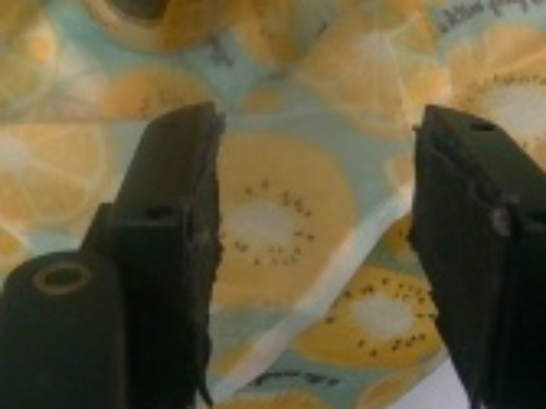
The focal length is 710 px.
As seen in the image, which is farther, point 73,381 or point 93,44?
point 93,44

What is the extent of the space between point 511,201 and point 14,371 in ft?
0.177

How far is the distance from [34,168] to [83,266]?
11.5cm

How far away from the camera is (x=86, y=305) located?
0.068m

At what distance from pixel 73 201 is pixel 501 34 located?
0.401ft

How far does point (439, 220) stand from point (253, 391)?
0.124m

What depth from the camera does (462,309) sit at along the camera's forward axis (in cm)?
9.0

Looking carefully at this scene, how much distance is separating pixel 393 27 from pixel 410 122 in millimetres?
26

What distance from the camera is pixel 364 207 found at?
185mm

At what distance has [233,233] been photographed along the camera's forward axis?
0.592 ft

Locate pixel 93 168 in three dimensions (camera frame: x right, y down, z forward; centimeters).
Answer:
(-4.6, -0.9, 17.9)

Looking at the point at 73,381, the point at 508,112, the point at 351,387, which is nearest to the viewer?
the point at 73,381

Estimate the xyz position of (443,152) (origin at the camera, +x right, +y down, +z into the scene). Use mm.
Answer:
(23, -7, 98)

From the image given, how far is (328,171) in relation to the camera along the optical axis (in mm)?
181

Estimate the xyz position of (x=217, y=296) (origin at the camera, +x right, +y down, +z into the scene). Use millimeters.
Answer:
(-14, 22, 175)

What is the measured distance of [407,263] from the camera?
0.664ft

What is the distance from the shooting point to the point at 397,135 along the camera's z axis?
0.617ft

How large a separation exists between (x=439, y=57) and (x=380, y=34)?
0.017 meters

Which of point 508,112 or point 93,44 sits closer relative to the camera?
point 508,112

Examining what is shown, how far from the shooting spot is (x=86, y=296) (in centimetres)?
6.9

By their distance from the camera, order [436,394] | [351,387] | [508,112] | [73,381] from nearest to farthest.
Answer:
1. [73,381]
2. [508,112]
3. [351,387]
4. [436,394]

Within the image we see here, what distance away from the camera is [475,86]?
193 millimetres
